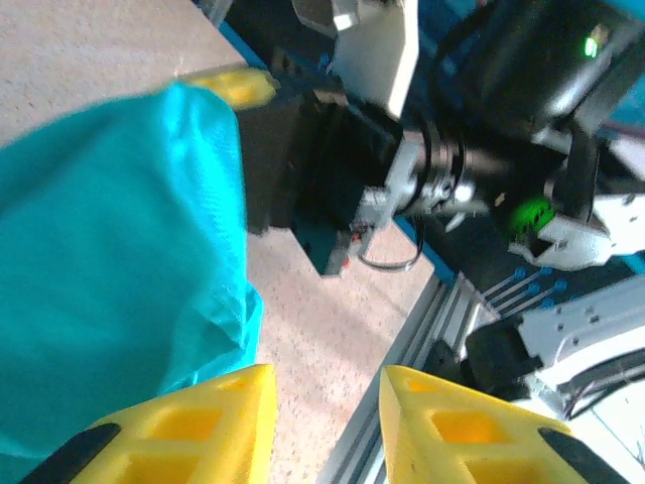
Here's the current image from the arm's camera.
[request] Kindly provide the distance between the spot at <471, 308> and the spot at <430, 201>. Answer in mm. Number only.
[reply] 564
[request] what is distance of the spot at <629, 36> to the camera
Answer in mm. Number only.
[reply] 160
[request] Taking the spot at <594, 26> as the reference, how far behind it is the spot at <456, 43> in depth? Answer in mm. Number only.
[reply] 46
